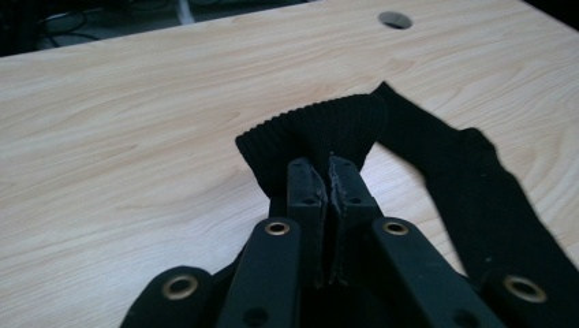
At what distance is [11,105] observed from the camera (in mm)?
280

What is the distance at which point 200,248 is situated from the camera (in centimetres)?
21.5

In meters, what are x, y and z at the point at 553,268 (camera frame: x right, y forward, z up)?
(0.198, 0.222, -0.078)

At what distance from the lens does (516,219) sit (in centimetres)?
24.4

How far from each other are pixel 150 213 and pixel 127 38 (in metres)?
0.243

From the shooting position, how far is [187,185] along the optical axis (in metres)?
0.245

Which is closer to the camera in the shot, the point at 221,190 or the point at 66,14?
the point at 221,190

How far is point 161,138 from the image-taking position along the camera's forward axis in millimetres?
271

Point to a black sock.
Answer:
[328, 133]

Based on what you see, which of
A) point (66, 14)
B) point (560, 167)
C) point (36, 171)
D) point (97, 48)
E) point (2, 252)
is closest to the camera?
point (2, 252)

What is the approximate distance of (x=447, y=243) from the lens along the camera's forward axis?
231 mm

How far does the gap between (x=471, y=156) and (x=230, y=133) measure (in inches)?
9.07

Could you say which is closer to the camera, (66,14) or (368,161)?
(368,161)

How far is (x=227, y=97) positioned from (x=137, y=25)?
142.1 centimetres

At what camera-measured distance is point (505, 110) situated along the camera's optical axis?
328 mm

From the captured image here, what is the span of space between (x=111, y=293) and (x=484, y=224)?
0.281 meters

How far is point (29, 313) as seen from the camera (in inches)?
7.22

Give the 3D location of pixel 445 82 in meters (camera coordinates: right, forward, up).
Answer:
(0.185, 0.350, 0.097)
